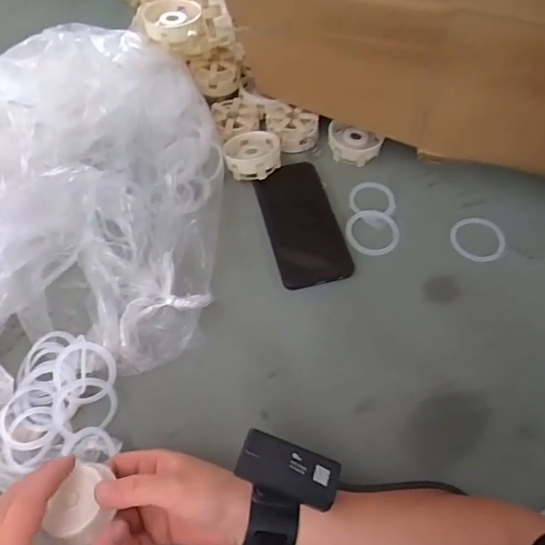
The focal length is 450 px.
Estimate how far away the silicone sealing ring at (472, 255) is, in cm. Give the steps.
Endpoints: (450, 240), (506, 240)
Actual size ≈ 6.3 cm
Size in pixels = 506 - 450 = 56 px
Depth = focal length × actual size / size in pixels = 450 × 6.3 / 56 = 50.6 cm
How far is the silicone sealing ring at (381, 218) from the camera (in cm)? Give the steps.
Endpoints: (345, 233), (399, 233)
Actual size ≈ 6.1 cm
Size in pixels = 399 - 345 = 54 px
Depth = focal length × actual size / size in pixels = 450 × 6.1 / 54 = 50.8 cm
